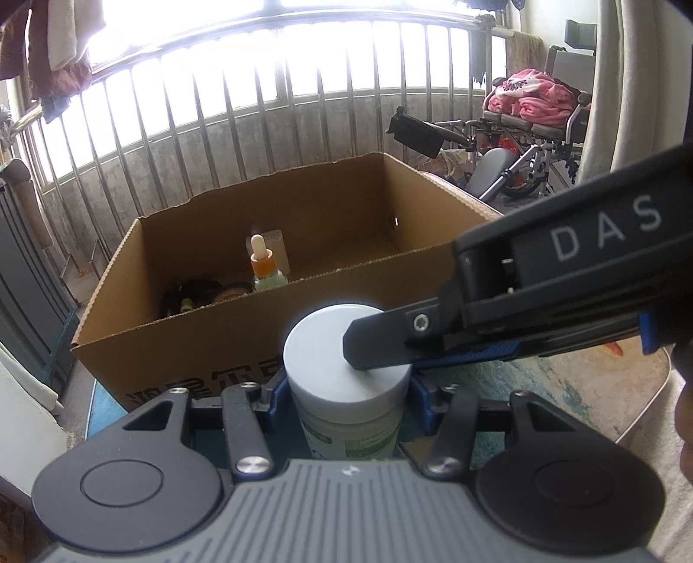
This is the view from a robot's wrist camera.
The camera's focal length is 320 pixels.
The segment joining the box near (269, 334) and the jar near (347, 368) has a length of 3.5 inches.
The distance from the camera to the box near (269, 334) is 7.3 inches.
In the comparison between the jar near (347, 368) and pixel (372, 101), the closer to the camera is the jar near (347, 368).
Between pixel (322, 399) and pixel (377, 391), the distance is 0.7 inches.
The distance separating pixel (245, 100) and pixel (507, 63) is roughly 62.3 inches.
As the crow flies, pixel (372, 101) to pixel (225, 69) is 32.5 inches.
